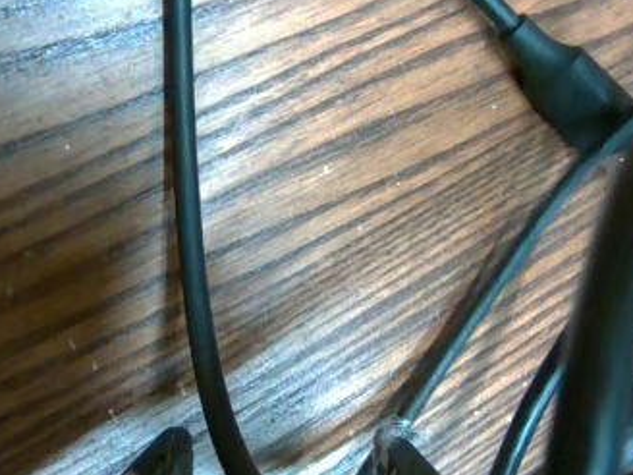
Input: Estimate the left/right move needed to align the gripper with the small plug at (x=581, y=99).
[A] right: 6.3 centimeters
[B] left: 6.3 centimeters
Output: A
Input: Does the TCP fall short of the small plug at (x=581, y=99) after 10 centimeters along its heading?
[A] Yes
[B] No
Output: B
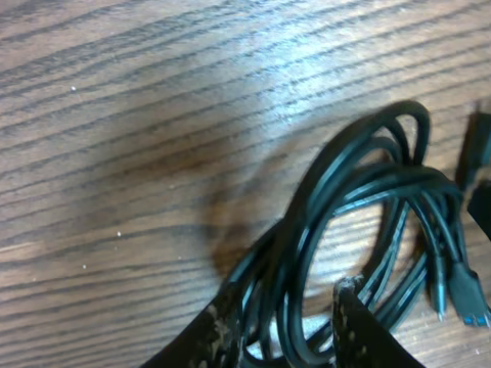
Input: Estimate the left/right move needed to align the gripper with the plug at (x=466, y=291).
[A] right: 8.7 centimeters
[B] left: 8.7 centimeters
Output: A
Input: Does the TCP fall short of the plug at (x=466, y=291) after 12 centimeters along its heading?
[A] Yes
[B] No
Output: B
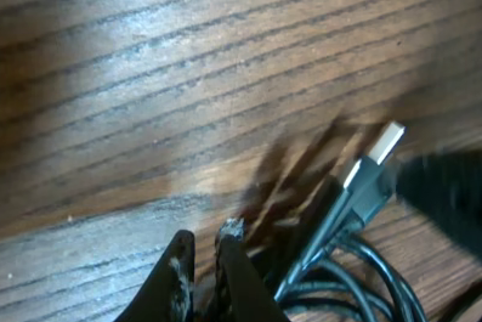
Input: Estimate the left/right move needed to align the gripper with the silver connector at (x=381, y=148).
[A] right: 5.8 centimeters
[B] left: 5.8 centimeters
Output: A
Input: Does the TCP fall short of the silver connector at (x=381, y=148) after 10 centimeters along its heading?
[A] No
[B] Yes
Output: A
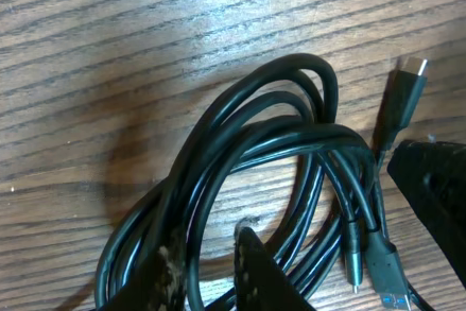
Input: Estimate the left/right move needed to align the gripper with the plug at (x=381, y=257).
[A] right: 7.6 centimeters
[B] left: 7.6 centimeters
Output: A
Input: Does the TCP fall short of the plug at (x=381, y=257) after 1.7 centimeters along its heading?
[A] No
[B] Yes
Output: B
